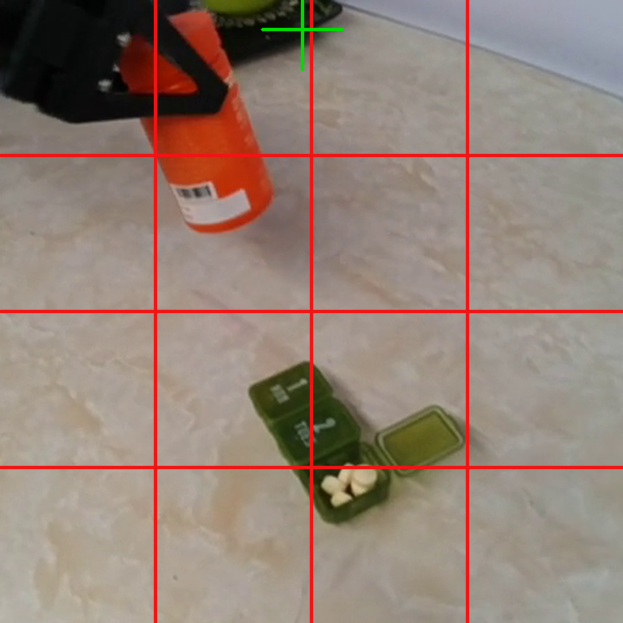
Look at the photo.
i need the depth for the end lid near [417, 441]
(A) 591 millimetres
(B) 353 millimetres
B
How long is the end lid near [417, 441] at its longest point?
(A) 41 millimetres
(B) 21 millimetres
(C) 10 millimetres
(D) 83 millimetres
A
